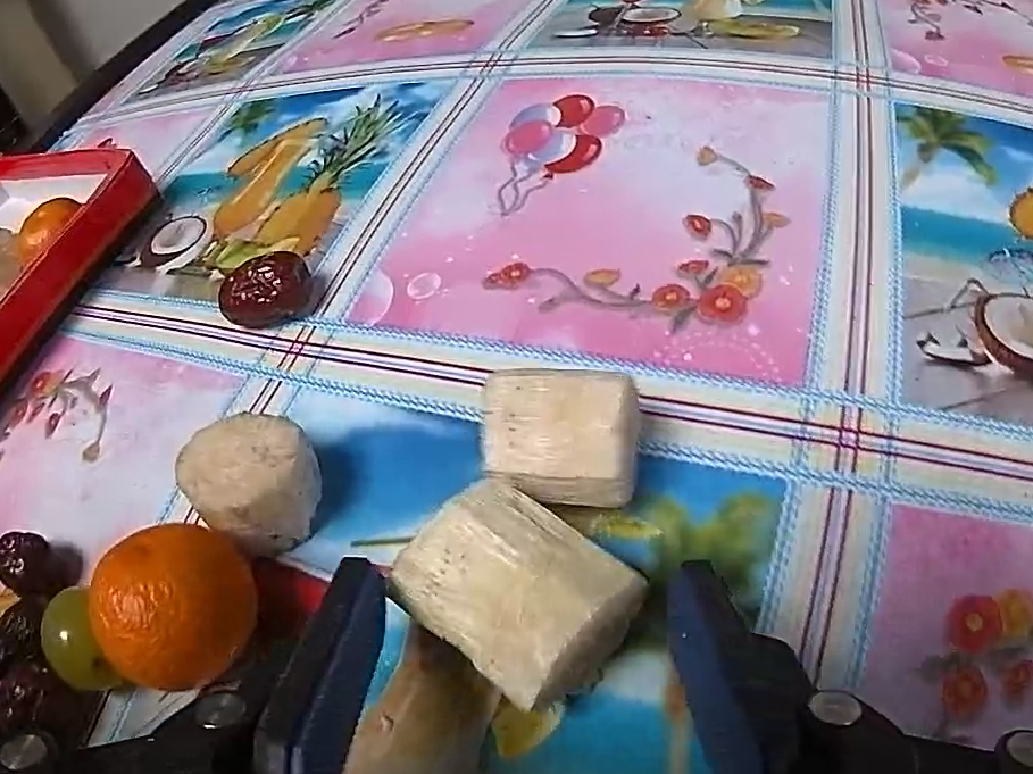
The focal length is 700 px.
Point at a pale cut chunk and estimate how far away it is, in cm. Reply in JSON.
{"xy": [538, 606], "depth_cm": 10.6}
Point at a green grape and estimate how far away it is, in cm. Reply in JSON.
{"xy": [71, 652], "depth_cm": 12.4}
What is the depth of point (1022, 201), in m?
0.16
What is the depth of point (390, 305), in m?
0.19
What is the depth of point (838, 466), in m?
0.13
